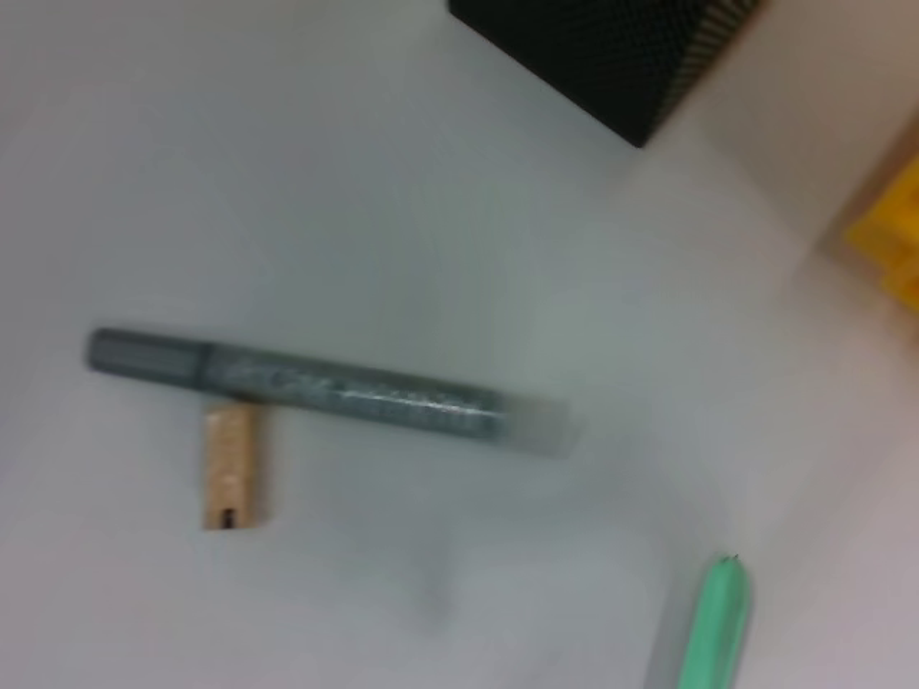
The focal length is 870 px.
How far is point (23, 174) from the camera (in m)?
0.256
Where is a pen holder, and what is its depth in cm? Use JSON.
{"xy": [618, 43], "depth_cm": 20.6}
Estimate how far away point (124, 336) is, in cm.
23.8
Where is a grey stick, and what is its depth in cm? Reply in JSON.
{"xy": [332, 392], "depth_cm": 23.1}
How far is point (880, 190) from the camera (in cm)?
24.3
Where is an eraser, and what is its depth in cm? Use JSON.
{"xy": [231, 465], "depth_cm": 22.1}
